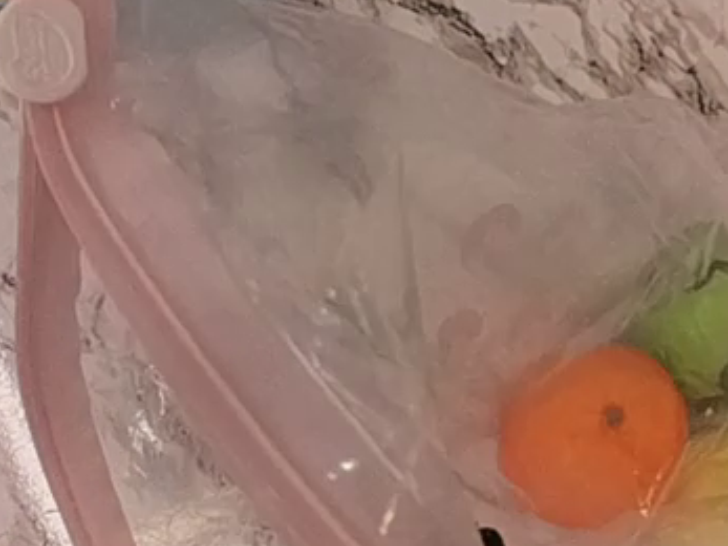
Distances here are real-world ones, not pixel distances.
The distance from pixel (431, 64) to pixel (424, 9) is 3.3 cm.
The real-world distance between pixel (324, 47) and pixel (118, 484) is approximately 23.3 cm.
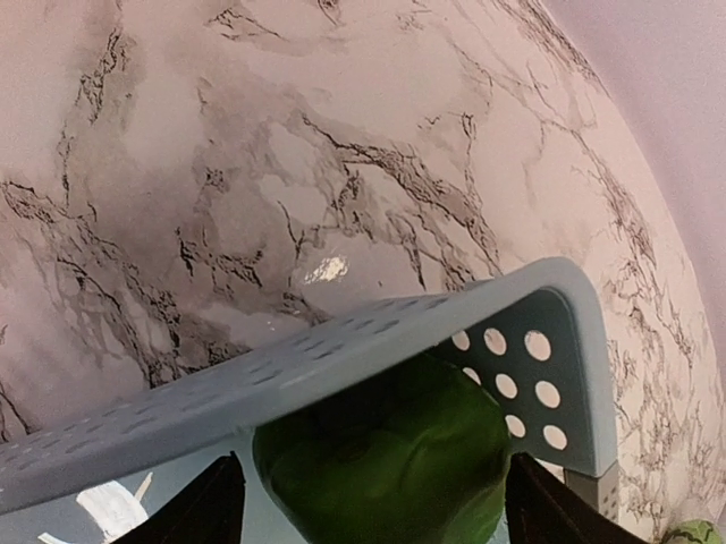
The distance from pixel (318, 187) to pixel (103, 133) is 8.6 cm.
The real-world distance between pixel (118, 128) and pixel (108, 82) is approximately 2.2 cm.
